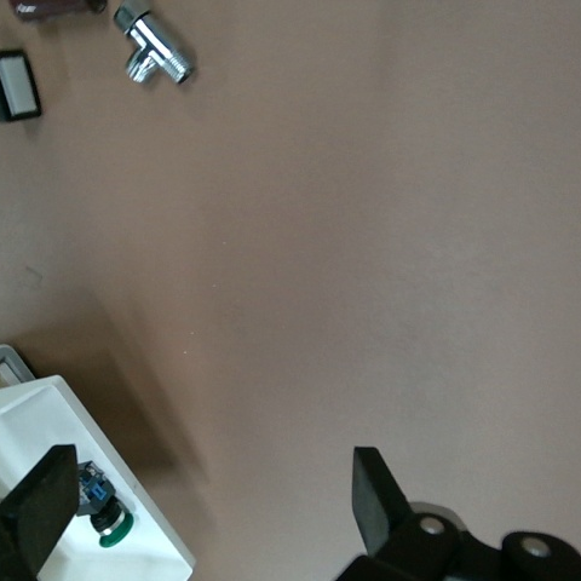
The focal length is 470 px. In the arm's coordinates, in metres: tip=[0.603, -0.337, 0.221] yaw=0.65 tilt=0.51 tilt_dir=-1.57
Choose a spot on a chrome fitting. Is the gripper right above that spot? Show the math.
Chrome fitting: at (154, 50)
Where the gripper would land: (326, 242)
Offset right in the image: about -0.119 m
Offset up in the image: about 0.131 m
Image right, in the arm's axes = (cos(yaw), sin(yaw)) = (cos(0.65), sin(0.65)) = (0.796, 0.605)
Image up, in the arm's axes = (-sin(yaw), cos(yaw)) = (-0.605, 0.796)
Move = offset right * image right + offset up * image up = -0.119 * (0.796, 0.605) + 0.131 * (-0.605, 0.796) = (-0.174, 0.032) m
Target = tip + move = (0.603, -0.337) + (-0.174, 0.032) = (0.429, -0.305) m
Distance to move = sqrt((-0.174)^2 + 0.032^2) = 0.177 m
Lined up (within 0.02 m)? 0.177 >= 0.02, so no
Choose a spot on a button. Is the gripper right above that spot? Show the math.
Button: at (102, 510)
Where the gripper would land: (326, 242)
Offset right in the image: about -0.181 m
Offset up in the image: about -0.254 m
Image right, in the arm's axes = (cos(yaw), sin(yaw)) = (cos(0.65), sin(0.65)) = (0.796, 0.605)
Image up, in the arm's axes = (-sin(yaw), cos(yaw)) = (-0.605, 0.796)
Move = offset right * image right + offset up * image up = -0.181 * (0.796, 0.605) + (-0.254) * (-0.605, 0.796) = (0.010, -0.312) m
Target = tip + move = (0.603, -0.337) + (0.010, -0.312) = (0.613, -0.649) m
Distance to move = sqrt(0.010^2 + (-0.312)^2) = 0.312 m
Lined up (within 0.02 m)? 0.312 >= 0.02, so no
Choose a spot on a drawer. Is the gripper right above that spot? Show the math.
Drawer: at (0, 437)
Where the gripper would land: (326, 242)
Offset right in the image: about -0.310 m
Offset up in the image: about -0.220 m
Image right, in the arm's axes = (cos(yaw), sin(yaw)) = (cos(0.65), sin(0.65)) = (0.796, 0.605)
Image up, in the arm's axes = (-sin(yaw), cos(yaw)) = (-0.605, 0.796)
Move = offset right * image right + offset up * image up = -0.310 * (0.796, 0.605) + (-0.220) * (-0.605, 0.796) = (-0.114, -0.363) m
Target = tip + move = (0.603, -0.337) + (-0.114, -0.363) = (0.489, -0.700) m
Distance to move = sqrt((-0.114)^2 + (-0.363)^2) = 0.380 m
Lined up (within 0.02 m)? 0.380 >= 0.02, so no
